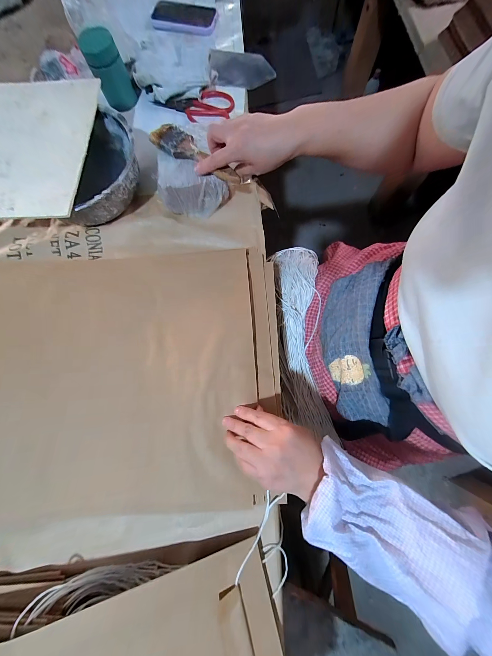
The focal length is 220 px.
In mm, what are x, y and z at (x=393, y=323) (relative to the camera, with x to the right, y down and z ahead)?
(177, -6, 265)

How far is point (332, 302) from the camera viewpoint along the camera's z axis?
1.189 ft

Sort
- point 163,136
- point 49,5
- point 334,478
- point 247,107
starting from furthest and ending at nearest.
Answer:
1. point 49,5
2. point 247,107
3. point 163,136
4. point 334,478

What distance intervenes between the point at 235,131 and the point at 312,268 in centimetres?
26.2

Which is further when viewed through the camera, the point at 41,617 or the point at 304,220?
the point at 304,220

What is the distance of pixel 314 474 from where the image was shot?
252 mm

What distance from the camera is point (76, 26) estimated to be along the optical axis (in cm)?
45.4

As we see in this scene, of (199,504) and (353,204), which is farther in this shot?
(353,204)

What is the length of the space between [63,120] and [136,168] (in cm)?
13.2

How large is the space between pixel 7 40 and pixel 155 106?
0.495 meters

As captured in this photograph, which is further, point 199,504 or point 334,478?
point 199,504

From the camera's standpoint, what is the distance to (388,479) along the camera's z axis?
236 mm

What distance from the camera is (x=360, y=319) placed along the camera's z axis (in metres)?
0.299

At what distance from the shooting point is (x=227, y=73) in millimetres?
494

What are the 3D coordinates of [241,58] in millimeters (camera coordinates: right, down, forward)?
(-10, -624, 511)

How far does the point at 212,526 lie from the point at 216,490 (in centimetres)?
6.1

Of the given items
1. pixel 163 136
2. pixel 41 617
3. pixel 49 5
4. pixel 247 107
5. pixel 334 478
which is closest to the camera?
pixel 334 478

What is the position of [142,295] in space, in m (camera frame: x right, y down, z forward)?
(-0.162, -0.051, 0.347)

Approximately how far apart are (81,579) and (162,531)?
109 mm

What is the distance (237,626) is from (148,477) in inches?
7.81

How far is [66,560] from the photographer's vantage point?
0.990 feet

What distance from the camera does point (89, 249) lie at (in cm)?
41.1

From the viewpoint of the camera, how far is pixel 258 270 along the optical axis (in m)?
0.370
